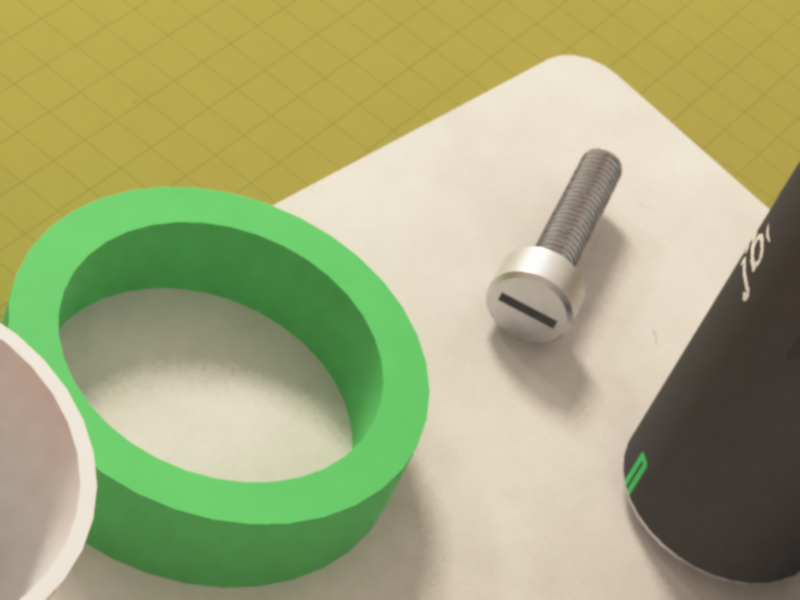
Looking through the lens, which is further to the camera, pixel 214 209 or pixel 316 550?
pixel 214 209

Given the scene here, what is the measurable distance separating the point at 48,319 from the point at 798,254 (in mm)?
165

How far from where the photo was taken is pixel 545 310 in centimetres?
64.3

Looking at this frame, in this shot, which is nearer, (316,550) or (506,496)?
(316,550)

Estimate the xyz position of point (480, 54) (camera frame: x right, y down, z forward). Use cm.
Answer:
(2.2, -6.8, 72.3)

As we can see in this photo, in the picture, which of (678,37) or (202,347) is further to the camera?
(678,37)

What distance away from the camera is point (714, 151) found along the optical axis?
72.8cm

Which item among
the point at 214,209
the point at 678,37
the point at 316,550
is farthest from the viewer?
the point at 678,37

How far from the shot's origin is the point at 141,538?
562mm

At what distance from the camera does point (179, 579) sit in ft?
1.871

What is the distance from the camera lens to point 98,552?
0.569 m

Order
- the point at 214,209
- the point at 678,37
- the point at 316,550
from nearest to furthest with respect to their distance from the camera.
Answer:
the point at 316,550
the point at 214,209
the point at 678,37

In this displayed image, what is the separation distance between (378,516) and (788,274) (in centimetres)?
11.0

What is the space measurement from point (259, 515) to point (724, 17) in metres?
0.278

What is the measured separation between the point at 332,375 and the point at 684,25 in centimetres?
19.6

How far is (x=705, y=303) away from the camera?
26.96 inches

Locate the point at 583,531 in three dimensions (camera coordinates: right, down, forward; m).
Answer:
(0.044, 0.055, 0.618)

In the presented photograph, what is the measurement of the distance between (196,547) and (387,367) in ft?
0.222

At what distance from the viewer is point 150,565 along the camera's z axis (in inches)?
22.35

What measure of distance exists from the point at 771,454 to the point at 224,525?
12.5 centimetres

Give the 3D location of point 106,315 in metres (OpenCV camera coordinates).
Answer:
(-0.070, 0.004, 0.616)

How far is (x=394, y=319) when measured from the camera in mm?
611

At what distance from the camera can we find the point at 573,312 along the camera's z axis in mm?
642
